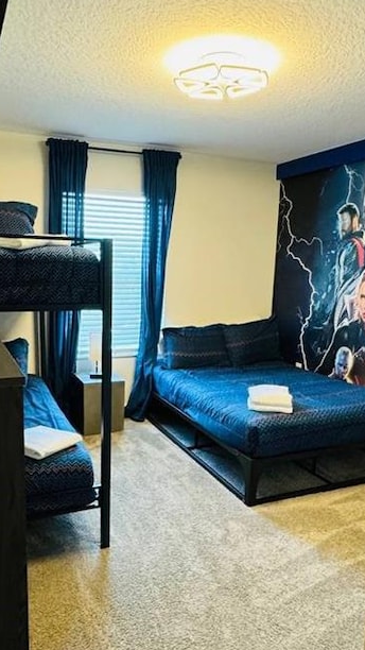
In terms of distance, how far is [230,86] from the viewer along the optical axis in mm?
2676

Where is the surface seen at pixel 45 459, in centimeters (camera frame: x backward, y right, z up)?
(-240, -68, -67)

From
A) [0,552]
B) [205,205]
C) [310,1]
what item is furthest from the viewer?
[205,205]

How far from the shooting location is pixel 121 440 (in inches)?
156

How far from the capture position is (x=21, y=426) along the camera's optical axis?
3.13 feet

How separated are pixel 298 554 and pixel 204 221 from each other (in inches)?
124

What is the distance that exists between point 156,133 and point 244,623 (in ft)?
11.1

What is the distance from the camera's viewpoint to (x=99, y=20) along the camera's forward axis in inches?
85.2

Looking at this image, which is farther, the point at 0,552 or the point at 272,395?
the point at 272,395

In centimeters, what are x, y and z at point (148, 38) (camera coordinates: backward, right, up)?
(-232, -16, 125)

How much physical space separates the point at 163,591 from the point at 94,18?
245 cm

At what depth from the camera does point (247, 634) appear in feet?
6.24

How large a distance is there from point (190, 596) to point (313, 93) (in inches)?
109

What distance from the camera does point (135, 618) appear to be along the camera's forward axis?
196 centimetres

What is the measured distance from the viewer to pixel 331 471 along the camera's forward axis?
3553mm

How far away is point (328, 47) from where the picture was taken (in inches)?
93.6

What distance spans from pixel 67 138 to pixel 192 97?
57.8 inches

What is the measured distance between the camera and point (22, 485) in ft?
3.15

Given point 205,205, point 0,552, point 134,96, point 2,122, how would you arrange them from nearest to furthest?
point 0,552
point 134,96
point 2,122
point 205,205

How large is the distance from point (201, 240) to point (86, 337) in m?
1.42

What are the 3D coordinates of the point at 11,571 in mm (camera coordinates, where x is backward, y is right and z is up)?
(-967, -350, -505)

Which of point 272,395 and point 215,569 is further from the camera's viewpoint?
point 272,395

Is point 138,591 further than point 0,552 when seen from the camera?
Yes
